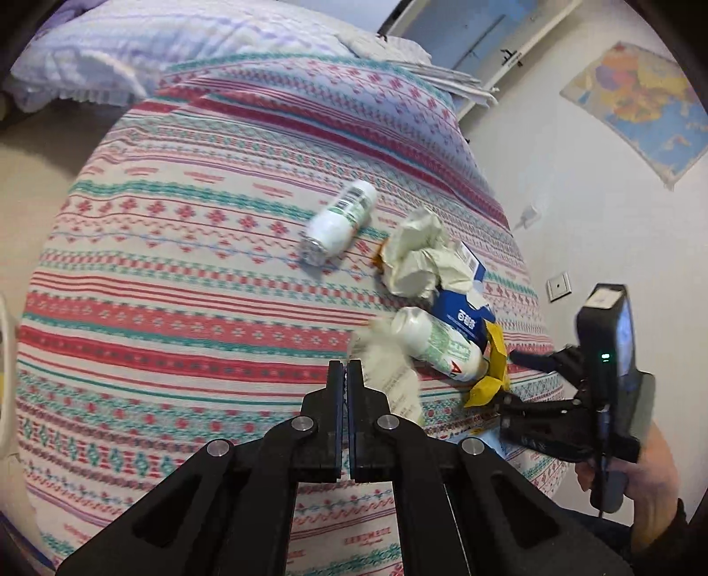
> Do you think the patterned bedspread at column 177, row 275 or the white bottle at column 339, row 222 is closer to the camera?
The patterned bedspread
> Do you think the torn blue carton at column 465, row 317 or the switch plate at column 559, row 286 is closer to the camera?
The torn blue carton
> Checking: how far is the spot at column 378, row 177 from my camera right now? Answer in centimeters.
33.7cm
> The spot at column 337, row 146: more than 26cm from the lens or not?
Yes
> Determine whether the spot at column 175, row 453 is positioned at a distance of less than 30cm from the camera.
Yes
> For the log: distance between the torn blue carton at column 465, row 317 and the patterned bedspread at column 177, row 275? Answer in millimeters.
246mm
